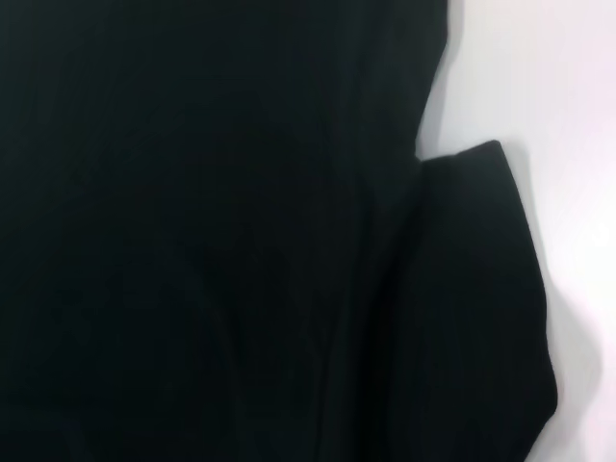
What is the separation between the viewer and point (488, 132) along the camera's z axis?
25.5 centimetres

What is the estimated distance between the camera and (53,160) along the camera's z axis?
36.9 cm

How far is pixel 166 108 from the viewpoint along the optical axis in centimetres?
34.4

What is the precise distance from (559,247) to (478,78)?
8.8 cm

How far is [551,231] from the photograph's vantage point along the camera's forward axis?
229 millimetres

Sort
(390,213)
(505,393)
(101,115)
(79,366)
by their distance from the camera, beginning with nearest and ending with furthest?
(505,393)
(390,213)
(79,366)
(101,115)

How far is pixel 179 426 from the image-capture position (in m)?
0.266

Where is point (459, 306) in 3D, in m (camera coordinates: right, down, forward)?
(0.058, 0.029, 0.233)

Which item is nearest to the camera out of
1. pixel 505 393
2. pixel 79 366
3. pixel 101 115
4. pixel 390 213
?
pixel 505 393

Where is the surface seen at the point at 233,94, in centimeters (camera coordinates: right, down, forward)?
(-4.5, -7.7, 32.5)

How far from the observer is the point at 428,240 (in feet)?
0.810

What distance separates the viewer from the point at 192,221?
30.3 centimetres

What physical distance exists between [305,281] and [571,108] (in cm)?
13.5

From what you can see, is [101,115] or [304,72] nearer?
[304,72]

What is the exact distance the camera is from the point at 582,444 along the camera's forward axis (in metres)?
0.199

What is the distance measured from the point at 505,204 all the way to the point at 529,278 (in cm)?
3.3

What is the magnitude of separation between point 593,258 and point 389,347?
0.085 meters

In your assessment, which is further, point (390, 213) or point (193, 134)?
point (193, 134)

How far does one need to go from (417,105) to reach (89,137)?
0.207m

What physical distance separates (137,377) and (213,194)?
98mm

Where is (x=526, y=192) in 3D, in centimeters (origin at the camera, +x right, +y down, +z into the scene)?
(8.7, -1.6, 23.9)

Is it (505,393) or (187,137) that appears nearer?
(505,393)

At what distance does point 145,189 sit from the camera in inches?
12.83
